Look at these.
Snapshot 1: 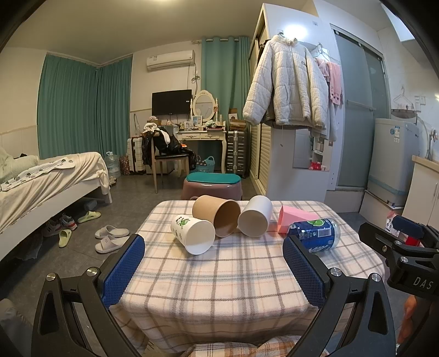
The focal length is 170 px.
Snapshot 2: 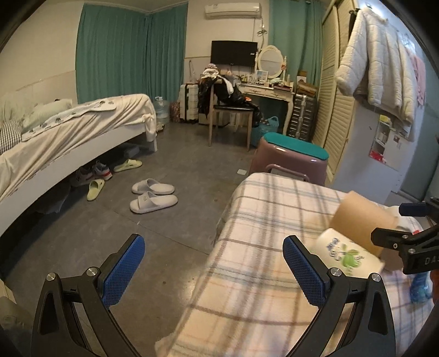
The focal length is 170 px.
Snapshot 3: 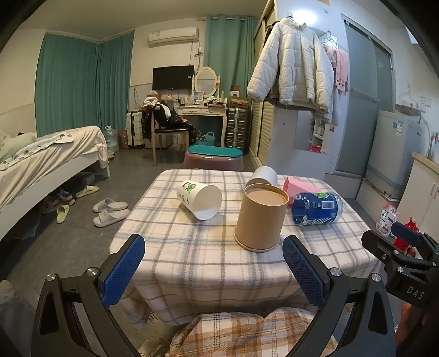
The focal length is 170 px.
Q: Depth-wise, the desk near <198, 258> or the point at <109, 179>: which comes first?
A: the desk near <198, 258>
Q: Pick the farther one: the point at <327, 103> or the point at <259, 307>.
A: the point at <327, 103>
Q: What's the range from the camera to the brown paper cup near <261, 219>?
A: roughly 23.8cm
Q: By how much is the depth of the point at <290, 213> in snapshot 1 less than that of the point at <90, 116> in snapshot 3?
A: 225.5cm
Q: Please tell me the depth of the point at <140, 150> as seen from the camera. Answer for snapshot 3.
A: roughly 263.5cm
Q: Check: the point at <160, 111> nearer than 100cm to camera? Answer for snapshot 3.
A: nope
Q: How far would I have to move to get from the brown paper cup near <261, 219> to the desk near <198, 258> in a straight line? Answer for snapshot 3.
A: roughly 11.2cm
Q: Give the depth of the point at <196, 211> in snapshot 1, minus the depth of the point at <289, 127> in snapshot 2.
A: -158.7cm
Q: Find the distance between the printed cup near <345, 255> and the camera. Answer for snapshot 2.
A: roughly 11.3cm
